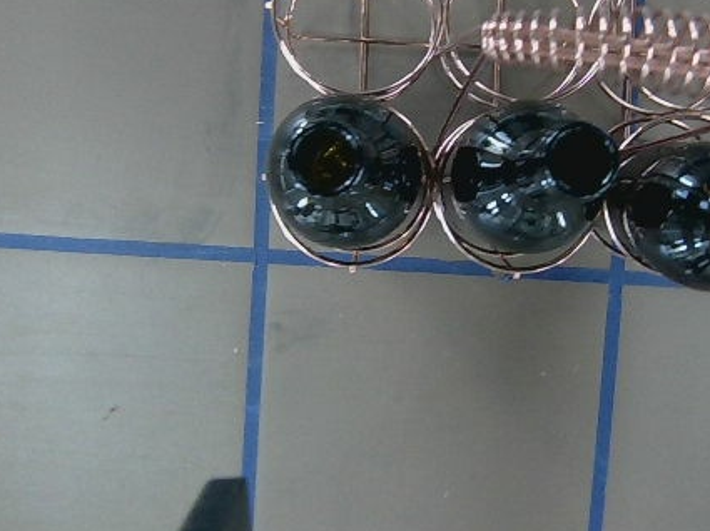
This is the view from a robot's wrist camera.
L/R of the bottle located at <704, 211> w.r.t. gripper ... Right
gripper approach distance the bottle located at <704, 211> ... 185 millimeters
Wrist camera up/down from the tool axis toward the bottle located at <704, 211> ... Up
